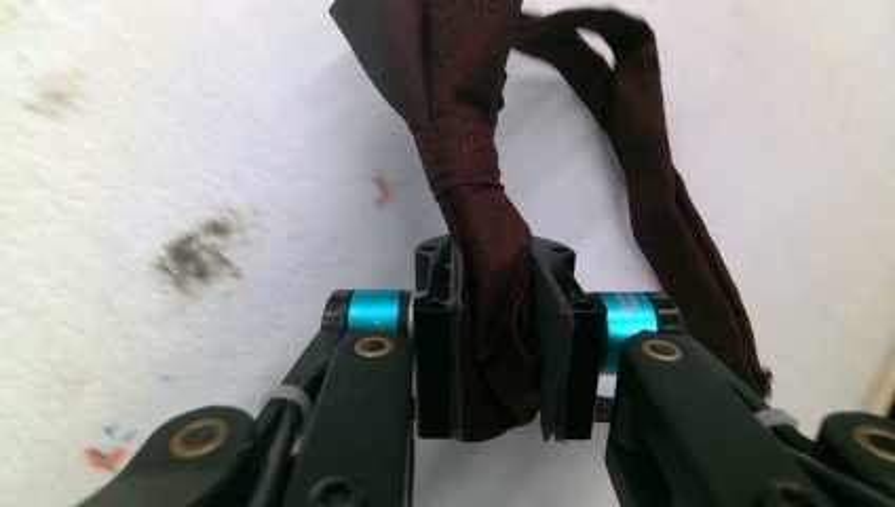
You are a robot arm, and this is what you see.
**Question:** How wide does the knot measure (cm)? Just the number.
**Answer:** 1.5

